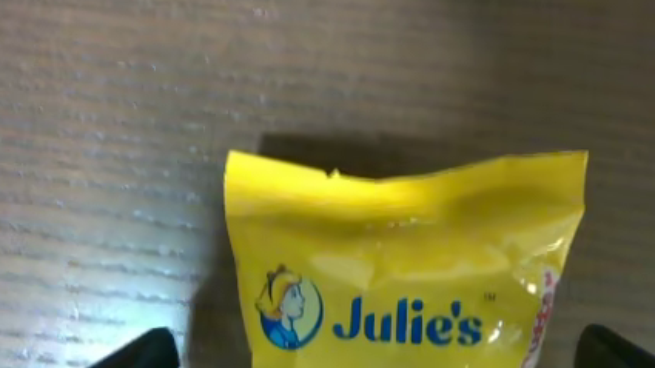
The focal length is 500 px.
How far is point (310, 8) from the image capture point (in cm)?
10.9

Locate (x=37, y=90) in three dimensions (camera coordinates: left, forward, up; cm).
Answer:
(6.1, 11.1, 2.0)

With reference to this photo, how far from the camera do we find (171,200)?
0.357ft

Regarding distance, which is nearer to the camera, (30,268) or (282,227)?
(282,227)

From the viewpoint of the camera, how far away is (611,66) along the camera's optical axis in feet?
0.35

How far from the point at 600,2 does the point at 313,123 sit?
0.07 meters

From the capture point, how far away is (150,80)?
110 millimetres

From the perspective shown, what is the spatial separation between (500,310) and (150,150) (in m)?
0.08

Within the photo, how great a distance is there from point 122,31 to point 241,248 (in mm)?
56

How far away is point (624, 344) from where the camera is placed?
79mm

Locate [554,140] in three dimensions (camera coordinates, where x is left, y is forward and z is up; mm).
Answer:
(-50, 107, 10)

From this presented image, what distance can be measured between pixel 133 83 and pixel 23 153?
0.03 metres

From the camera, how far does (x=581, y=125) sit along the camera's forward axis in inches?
4.19

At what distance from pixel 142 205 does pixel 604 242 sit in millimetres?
100

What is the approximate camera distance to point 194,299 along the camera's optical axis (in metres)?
0.11

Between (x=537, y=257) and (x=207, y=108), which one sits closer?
(x=537, y=257)

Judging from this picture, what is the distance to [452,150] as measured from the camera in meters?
0.11

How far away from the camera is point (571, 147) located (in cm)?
10.6

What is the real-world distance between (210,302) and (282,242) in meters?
0.03

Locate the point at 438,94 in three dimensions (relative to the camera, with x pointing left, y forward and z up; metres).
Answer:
(-0.024, 0.108, 0.020)
